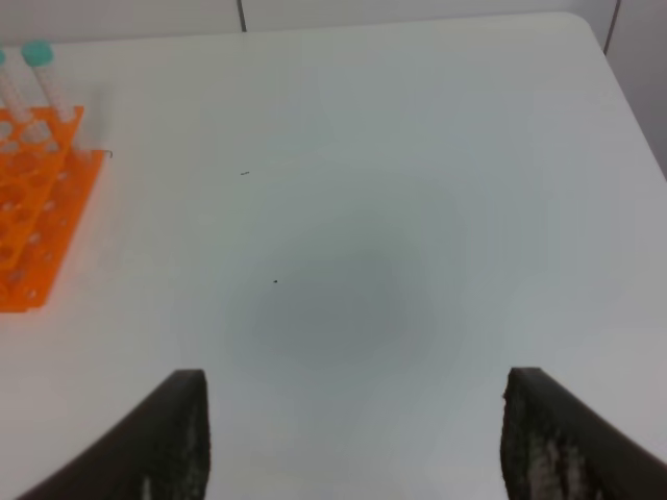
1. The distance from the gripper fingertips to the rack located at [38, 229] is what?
Approx. 16.0 in.
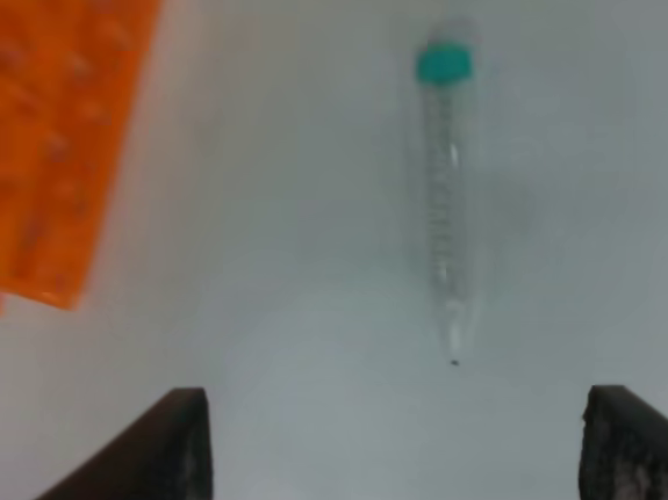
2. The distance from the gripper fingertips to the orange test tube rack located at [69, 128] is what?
Approx. 8.2 in.
